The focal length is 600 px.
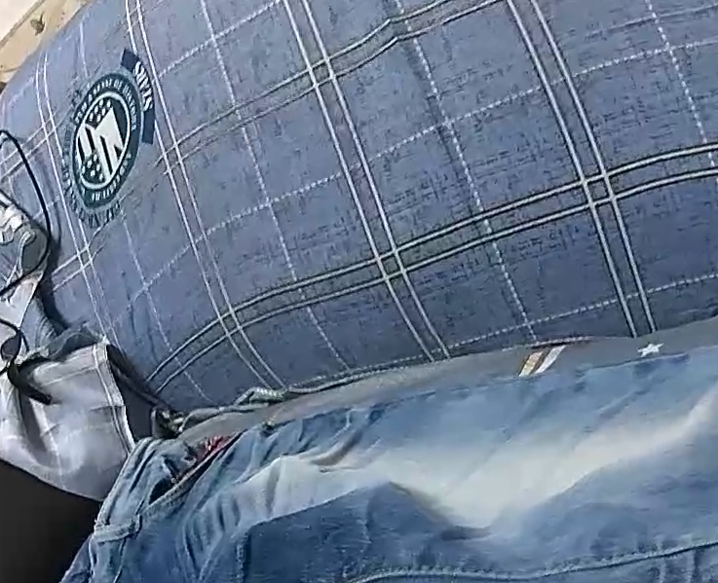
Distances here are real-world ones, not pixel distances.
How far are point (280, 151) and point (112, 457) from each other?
0.307 m

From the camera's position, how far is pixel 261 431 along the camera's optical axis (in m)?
0.417

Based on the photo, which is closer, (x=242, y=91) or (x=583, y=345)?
(x=583, y=345)

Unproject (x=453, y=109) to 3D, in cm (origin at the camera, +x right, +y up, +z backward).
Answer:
(6.1, 12.7, -39.8)

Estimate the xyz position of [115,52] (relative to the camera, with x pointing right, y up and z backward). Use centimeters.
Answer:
(-23.4, 24.3, -51.8)

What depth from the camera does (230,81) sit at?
1.534 feet

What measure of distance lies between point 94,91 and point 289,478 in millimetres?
441

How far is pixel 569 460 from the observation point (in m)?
0.275

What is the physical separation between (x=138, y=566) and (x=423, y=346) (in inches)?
10.32

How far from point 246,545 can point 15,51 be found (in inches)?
37.33

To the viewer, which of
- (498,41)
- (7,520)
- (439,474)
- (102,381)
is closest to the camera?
(439,474)

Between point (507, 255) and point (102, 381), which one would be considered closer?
point (507, 255)

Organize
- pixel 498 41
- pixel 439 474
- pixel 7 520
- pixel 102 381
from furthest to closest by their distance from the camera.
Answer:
pixel 102 381, pixel 7 520, pixel 498 41, pixel 439 474

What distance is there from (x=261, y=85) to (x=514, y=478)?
1.144ft

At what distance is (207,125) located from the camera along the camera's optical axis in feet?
1.587

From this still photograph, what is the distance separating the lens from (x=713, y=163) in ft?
1.089

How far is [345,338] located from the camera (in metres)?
0.477

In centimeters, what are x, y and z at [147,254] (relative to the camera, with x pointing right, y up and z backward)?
(-19.4, 4.1, -53.4)

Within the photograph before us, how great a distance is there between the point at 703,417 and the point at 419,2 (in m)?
0.327

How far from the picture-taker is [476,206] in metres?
0.405

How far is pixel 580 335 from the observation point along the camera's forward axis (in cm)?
41.1

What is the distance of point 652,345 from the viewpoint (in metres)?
0.352

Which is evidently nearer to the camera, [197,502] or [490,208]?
[197,502]
